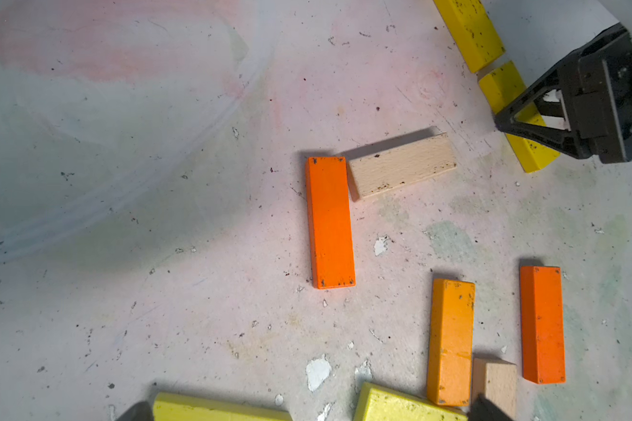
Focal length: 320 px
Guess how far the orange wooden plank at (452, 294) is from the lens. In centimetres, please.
It's roughly 24.4 cm from the lens.
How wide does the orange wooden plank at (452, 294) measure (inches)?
Approximately 1.2 in.
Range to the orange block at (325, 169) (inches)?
Its depth is about 9.0 in.
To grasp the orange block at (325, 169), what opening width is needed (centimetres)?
Around 3.0 cm across.
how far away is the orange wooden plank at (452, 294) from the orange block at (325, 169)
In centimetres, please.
13.1 cm or so.
